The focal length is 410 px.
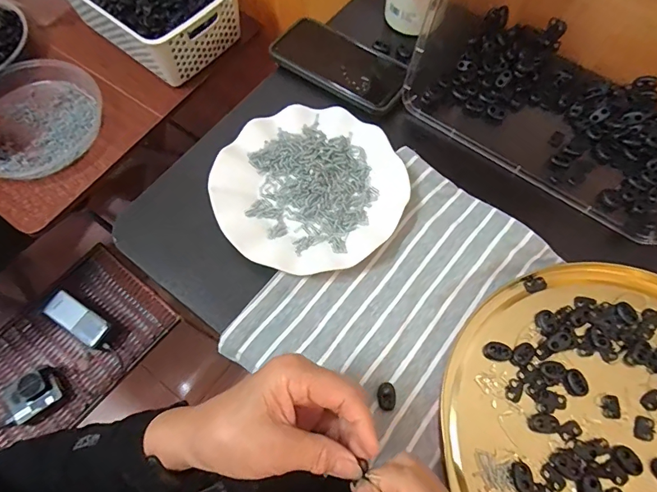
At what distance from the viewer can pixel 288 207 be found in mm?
411

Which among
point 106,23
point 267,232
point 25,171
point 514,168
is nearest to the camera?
point 267,232

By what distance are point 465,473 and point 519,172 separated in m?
0.293

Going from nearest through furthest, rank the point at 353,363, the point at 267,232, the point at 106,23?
the point at 353,363, the point at 267,232, the point at 106,23

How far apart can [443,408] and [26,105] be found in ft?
2.796

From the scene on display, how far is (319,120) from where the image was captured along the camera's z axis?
440 millimetres

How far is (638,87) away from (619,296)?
233 millimetres

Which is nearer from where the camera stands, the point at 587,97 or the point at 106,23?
the point at 587,97

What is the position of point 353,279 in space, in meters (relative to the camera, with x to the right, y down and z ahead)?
(0.024, 0.031, 0.386)

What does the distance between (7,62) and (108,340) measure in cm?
53.1

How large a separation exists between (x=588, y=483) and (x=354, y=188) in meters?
0.311

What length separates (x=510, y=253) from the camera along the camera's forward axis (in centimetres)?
39.1

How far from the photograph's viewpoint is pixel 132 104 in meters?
0.754

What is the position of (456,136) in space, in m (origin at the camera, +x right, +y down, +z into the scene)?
(0.141, -0.120, 0.454)

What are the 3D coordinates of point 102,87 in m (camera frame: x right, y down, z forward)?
(-0.402, -0.283, 0.726)

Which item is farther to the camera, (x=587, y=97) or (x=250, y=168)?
(x=587, y=97)

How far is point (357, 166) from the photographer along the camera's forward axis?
42.2cm

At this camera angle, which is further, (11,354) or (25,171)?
(11,354)

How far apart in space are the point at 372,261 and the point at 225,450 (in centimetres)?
21.0

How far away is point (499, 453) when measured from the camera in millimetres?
330

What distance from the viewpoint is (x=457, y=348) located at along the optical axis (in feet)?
1.178

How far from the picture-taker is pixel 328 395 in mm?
256

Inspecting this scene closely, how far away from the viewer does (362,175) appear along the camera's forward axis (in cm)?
41.8
